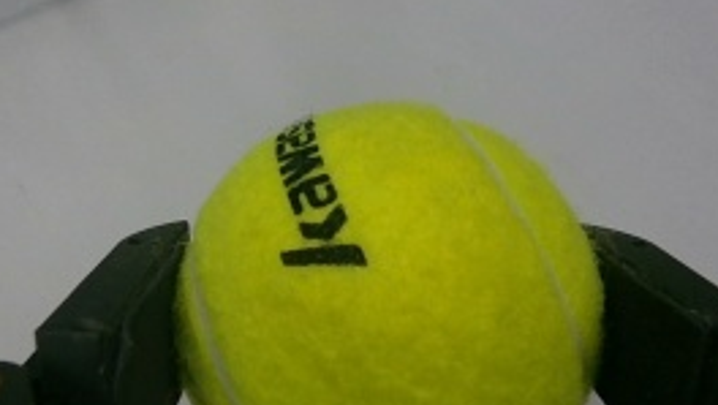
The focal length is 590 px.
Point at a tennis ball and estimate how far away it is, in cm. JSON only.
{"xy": [390, 303], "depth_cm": 6.8}
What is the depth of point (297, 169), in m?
0.08
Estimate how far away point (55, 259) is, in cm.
19.4
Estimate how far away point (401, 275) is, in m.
0.07
